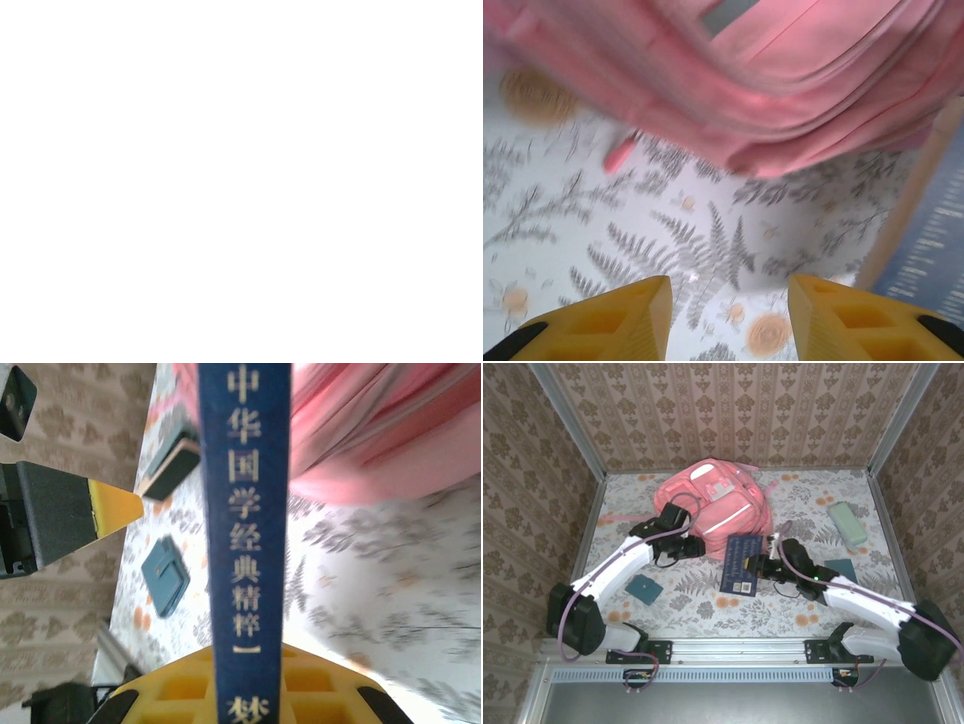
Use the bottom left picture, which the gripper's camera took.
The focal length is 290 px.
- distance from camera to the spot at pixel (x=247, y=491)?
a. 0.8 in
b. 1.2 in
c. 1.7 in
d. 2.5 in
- c
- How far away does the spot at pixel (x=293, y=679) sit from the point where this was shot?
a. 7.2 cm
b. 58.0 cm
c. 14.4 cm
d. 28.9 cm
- a
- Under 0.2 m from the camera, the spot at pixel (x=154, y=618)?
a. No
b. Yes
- a
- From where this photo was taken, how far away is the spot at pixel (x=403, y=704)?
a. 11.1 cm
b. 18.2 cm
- b
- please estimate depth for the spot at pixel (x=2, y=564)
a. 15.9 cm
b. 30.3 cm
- a
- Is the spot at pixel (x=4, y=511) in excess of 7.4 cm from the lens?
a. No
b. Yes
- b
